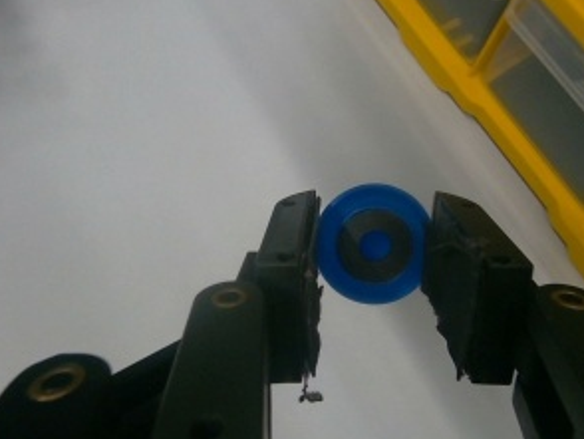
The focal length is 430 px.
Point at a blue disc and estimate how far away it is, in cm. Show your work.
Location: (374, 221)
Edge pixels: (373, 185), (373, 302)
Size in pixels = 302 − 185 = 117 px
Physical size ≈ 2.4 cm
Depth = focal length × physical size ÷ size in pixels = 430 × 2.4 ÷ 117 = 8.8 cm
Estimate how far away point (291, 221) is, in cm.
8.5
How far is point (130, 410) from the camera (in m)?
0.062
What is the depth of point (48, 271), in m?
0.272
